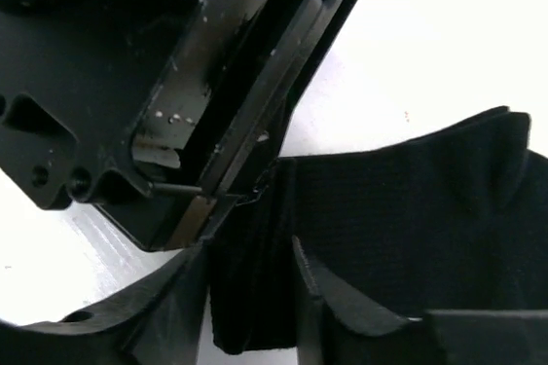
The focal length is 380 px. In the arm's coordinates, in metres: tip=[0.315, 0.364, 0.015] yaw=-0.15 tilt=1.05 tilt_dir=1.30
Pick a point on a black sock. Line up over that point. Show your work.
Black sock: at (254, 282)
Spot straight below the gripper: (248, 248)
Error right in the picture ~ 0.002 m
Error up in the picture ~ -0.013 m
Picture right, in the arm's axes = (cos(yaw), sin(yaw)) = (cos(-0.15), sin(-0.15)) = (0.989, -0.149)
Picture up, in the arm's axes = (-sin(yaw), cos(yaw)) = (0.149, 0.989)
Move = error right * picture right + error up * picture up = 0.002 * (0.989, -0.149) + (-0.013) * (0.149, 0.989) = (0.000, -0.013) m
Goal = tip + move = (0.315, 0.364) + (0.000, -0.013) = (0.315, 0.351) m
Length of the move = sqrt(0.000**2 + (-0.013)**2) = 0.013 m
Lined up before the move (within 0.02 m)? 0.013 < 0.02, so yes
